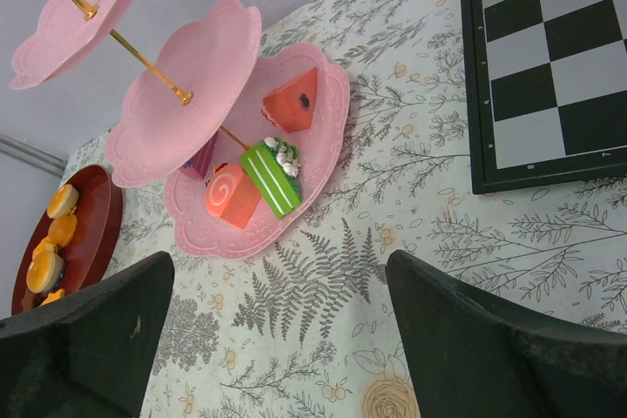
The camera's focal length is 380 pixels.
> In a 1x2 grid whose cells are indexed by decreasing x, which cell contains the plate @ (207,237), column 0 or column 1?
column 1
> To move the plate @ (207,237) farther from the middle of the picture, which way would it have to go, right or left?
left
